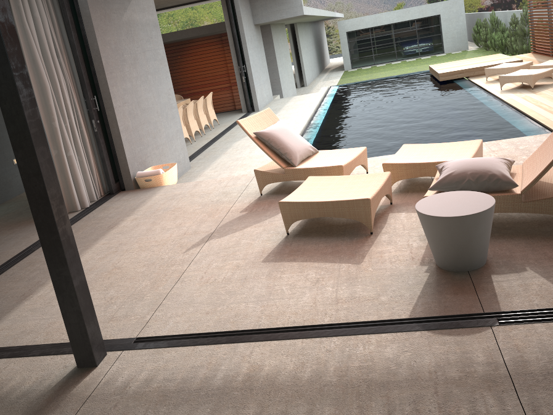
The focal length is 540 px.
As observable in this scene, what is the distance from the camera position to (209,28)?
15780mm

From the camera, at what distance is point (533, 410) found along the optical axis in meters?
2.19

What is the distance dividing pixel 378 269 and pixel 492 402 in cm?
143

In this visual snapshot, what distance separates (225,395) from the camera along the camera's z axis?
263 centimetres

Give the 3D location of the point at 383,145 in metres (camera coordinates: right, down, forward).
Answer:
(1.64, -0.94, 8.30)

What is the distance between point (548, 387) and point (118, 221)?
455 cm

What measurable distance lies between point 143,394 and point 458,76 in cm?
1283

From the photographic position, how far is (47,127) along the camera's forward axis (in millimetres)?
6216

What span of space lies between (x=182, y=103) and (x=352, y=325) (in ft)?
36.0

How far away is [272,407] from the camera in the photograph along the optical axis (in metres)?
2.49

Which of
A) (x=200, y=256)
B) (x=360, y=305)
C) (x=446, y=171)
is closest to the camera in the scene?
(x=360, y=305)

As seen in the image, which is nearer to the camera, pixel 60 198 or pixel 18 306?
pixel 60 198

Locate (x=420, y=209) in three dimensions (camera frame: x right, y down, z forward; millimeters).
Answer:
(896, 9, 3424)

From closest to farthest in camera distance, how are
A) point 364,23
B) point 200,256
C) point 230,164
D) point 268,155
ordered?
point 200,256, point 268,155, point 230,164, point 364,23

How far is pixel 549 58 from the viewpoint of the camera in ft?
47.1

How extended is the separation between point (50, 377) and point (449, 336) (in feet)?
7.01

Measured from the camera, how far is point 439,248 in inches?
133

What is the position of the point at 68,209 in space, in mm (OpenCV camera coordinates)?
(-2482, 27, 6495)

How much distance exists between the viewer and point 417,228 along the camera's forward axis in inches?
164

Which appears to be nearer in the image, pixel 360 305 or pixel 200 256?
pixel 360 305

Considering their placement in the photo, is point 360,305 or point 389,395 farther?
point 360,305

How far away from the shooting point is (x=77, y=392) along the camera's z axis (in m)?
2.87

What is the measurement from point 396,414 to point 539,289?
4.15ft
